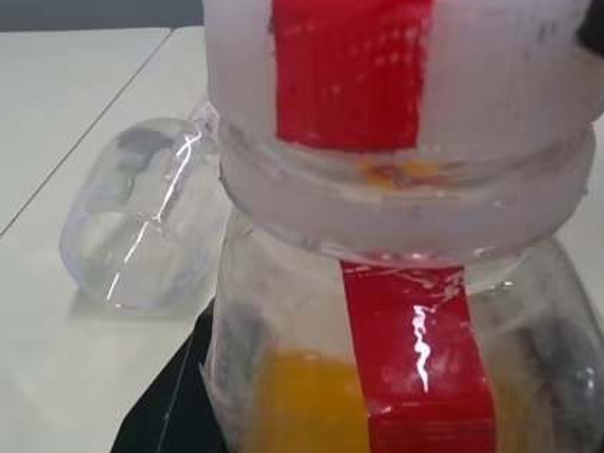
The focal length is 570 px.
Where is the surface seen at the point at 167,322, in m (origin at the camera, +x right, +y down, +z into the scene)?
(-0.061, 0.044, 0.260)

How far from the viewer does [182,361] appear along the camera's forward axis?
2.77 inches

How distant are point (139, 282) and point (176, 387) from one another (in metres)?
0.223

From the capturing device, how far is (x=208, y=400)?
65 mm

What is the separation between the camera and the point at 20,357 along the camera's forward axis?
251 mm

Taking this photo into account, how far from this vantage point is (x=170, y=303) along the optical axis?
0.876 feet

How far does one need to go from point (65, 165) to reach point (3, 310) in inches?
5.49

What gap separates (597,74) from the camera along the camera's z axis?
60 millimetres

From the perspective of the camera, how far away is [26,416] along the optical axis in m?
0.226

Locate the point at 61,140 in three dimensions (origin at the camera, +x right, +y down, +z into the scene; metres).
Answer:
(-0.173, -0.062, 0.417)

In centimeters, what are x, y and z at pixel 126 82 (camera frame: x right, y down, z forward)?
(-15.1, -12.3, 49.7)

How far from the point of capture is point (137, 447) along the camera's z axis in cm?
6.0

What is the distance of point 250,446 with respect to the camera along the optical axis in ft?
0.197

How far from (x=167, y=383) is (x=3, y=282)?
0.264m

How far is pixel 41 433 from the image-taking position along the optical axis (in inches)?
8.58

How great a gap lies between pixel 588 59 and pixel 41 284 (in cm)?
28.5
